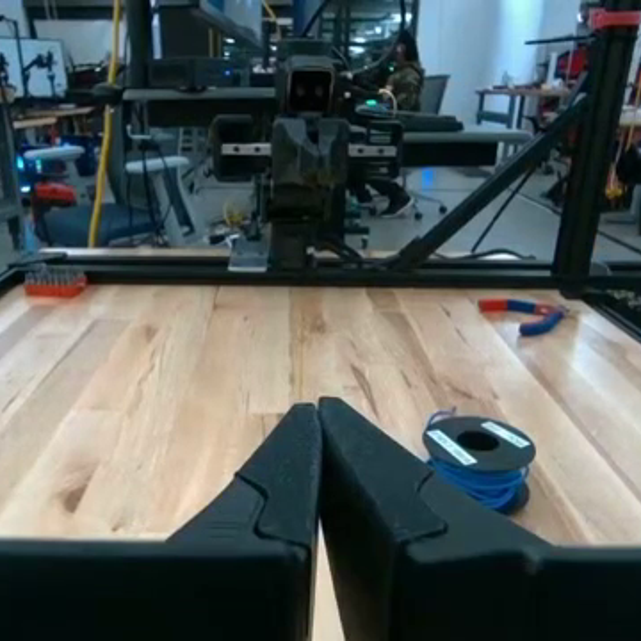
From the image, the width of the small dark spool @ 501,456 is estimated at 6.7cm.
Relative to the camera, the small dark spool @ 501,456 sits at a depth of 35.0cm.
